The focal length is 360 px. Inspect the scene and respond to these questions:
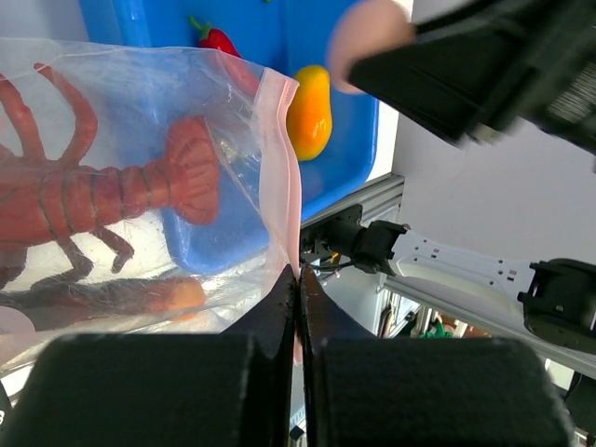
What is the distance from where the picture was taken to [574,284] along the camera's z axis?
42.4 cm

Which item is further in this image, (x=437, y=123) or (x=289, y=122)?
(x=289, y=122)

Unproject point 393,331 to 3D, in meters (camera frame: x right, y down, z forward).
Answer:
(0.304, 0.361, 1.186)

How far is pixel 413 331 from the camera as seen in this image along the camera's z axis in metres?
1.414

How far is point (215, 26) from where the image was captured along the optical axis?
1.250 ft

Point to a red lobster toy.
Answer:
[93, 191]

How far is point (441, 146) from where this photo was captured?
0.823 meters

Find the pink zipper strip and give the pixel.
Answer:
[285,158]

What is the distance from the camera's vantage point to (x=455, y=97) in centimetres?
19.8

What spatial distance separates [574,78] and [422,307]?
1.318m

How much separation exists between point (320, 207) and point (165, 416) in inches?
15.76

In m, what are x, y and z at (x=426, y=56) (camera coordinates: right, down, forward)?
(0.065, -0.085, 0.189)

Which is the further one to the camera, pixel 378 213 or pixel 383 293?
pixel 383 293

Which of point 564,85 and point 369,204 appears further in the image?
point 369,204

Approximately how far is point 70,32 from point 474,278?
20.47 inches

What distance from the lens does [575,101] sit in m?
0.182

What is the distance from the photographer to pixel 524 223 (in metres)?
0.762

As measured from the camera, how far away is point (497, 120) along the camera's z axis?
0.643ft

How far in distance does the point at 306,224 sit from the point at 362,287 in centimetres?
33.4
